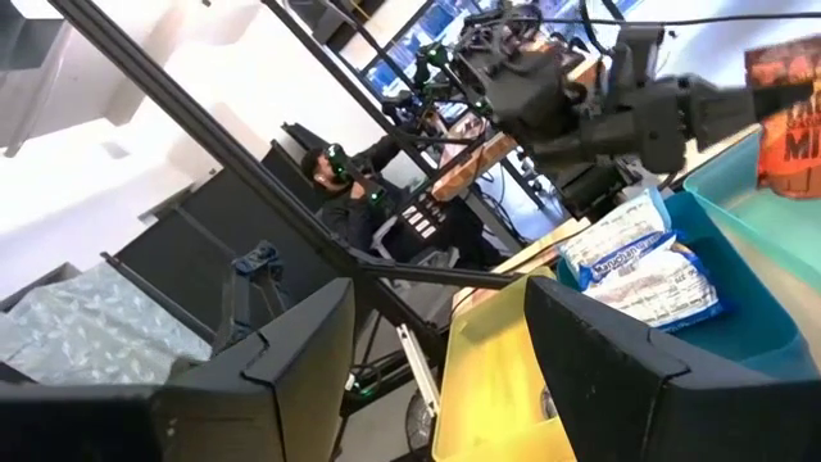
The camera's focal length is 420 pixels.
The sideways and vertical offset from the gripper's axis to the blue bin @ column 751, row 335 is 12.2 inches to the right and 6.9 inches down.
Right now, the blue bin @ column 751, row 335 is 16.7 inches from the gripper tips.
